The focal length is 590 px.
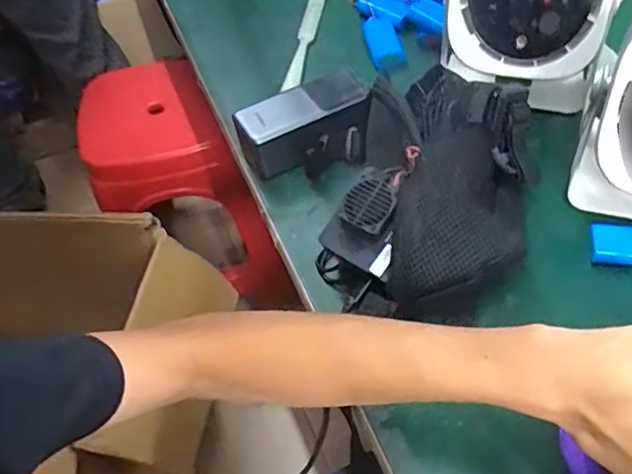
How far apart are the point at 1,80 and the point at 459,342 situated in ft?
4.287

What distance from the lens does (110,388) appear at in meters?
0.335

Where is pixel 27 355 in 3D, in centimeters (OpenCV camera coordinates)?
(-14.3, 6.0, 31.4)

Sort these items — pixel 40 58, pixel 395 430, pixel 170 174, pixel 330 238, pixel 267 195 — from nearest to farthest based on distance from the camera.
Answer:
pixel 395 430
pixel 330 238
pixel 267 195
pixel 170 174
pixel 40 58

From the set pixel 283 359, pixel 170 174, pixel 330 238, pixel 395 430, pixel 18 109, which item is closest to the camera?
pixel 283 359

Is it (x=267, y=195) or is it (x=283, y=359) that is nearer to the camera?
(x=283, y=359)

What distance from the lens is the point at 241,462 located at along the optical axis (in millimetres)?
1140

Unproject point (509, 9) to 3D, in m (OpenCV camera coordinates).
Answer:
(0.173, -0.202, 0.521)

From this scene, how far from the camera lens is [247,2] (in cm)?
78.3

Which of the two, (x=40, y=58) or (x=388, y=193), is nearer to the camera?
(x=388, y=193)

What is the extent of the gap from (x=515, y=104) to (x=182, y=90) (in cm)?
70.5

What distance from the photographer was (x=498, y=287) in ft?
1.513

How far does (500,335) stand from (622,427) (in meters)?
0.081

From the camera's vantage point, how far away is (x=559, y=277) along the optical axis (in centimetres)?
50.1

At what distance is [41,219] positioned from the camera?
1.006m

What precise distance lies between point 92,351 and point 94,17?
2.873 feet

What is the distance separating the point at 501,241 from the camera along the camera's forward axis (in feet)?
1.398

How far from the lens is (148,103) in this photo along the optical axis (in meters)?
1.083

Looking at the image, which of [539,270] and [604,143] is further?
[539,270]

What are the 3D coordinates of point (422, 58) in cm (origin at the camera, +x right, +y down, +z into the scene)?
(12.7, -20.9, 69.9)

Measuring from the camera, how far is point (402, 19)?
0.699m

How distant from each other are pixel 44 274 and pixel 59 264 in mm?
38

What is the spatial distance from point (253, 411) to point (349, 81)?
780 mm
